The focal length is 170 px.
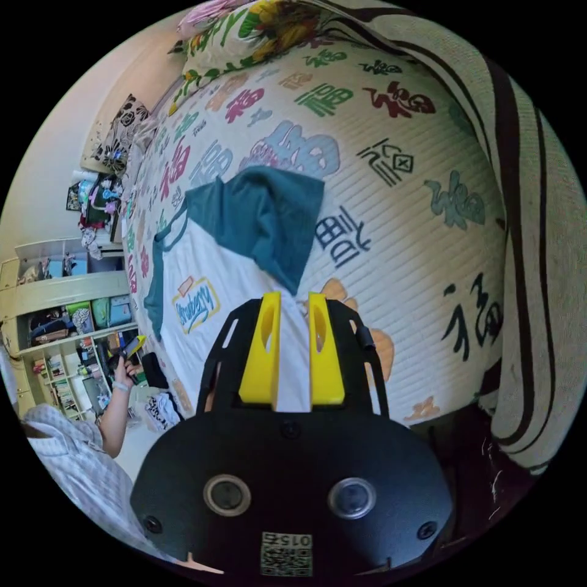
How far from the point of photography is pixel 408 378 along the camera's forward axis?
176 millimetres

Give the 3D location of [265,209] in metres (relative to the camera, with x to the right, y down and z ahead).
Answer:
(-0.042, -0.125, 0.221)

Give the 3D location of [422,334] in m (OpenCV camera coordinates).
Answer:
(0.147, 0.040, 0.165)

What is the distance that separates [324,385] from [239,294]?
237mm

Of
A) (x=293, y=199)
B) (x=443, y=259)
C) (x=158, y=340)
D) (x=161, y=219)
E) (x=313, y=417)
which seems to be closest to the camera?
(x=313, y=417)

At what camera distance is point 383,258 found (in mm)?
177

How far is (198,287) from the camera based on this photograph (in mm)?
325

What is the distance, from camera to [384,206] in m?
0.168

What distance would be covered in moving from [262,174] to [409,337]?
0.294 m

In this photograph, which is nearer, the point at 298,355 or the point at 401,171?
the point at 401,171

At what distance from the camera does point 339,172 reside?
18.2 cm

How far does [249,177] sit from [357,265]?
211mm

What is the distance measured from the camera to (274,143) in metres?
0.209

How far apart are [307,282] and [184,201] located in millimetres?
366

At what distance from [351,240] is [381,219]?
0.044 m

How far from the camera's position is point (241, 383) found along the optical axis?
6.3cm

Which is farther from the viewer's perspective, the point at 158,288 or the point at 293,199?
the point at 158,288

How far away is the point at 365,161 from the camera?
0.166 meters

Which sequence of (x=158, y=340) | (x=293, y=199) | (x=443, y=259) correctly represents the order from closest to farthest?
(x=443, y=259) < (x=293, y=199) < (x=158, y=340)

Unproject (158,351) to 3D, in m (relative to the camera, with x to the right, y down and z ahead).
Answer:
(-0.563, 0.214, 0.556)

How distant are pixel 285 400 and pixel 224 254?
0.271 metres

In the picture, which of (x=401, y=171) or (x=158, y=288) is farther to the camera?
(x=158, y=288)

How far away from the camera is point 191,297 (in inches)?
13.49
